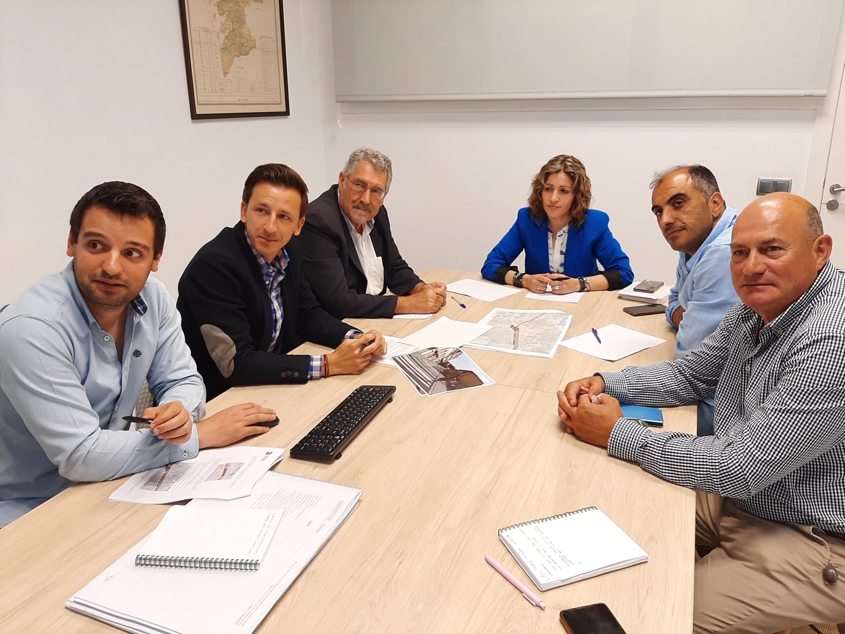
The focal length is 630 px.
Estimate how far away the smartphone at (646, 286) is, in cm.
262.1
